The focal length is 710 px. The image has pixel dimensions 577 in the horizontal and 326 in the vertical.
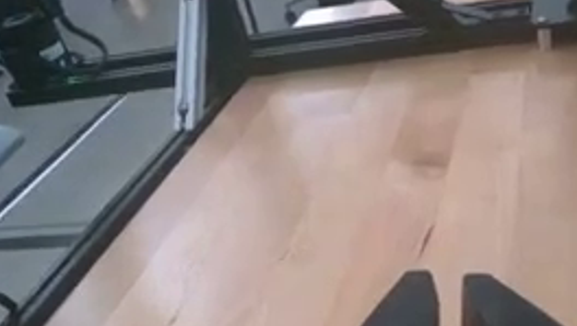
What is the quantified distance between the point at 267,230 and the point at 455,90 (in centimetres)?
21.5

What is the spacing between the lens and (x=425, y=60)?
0.662 metres

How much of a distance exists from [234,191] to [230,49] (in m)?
0.228

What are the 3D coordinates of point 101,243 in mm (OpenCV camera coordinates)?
(-131, 58, 525)

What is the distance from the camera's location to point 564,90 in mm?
529

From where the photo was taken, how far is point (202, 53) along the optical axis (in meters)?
0.695

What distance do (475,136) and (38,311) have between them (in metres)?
0.316

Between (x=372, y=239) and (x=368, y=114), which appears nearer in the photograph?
(x=372, y=239)

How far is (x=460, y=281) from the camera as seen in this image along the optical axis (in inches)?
14.71

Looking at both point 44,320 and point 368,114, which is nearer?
point 44,320

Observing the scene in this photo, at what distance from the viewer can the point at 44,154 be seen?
10.520ft

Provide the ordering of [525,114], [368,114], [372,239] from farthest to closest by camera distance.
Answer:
[368,114]
[525,114]
[372,239]

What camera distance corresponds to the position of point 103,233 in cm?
53.0

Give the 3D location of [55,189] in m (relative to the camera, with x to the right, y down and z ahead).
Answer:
(-0.861, 0.102, 2.803)

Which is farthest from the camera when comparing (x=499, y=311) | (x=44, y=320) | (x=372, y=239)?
(x=44, y=320)

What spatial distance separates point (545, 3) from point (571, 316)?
381 mm

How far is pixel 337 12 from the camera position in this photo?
2.665 feet

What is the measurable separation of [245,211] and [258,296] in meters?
0.101

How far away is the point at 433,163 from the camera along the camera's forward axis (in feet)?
1.605

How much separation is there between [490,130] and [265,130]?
20.0 centimetres

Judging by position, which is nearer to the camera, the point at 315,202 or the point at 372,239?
the point at 372,239

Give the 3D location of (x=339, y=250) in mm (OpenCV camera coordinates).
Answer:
(32, 54, 432)

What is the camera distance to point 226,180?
21.92 inches
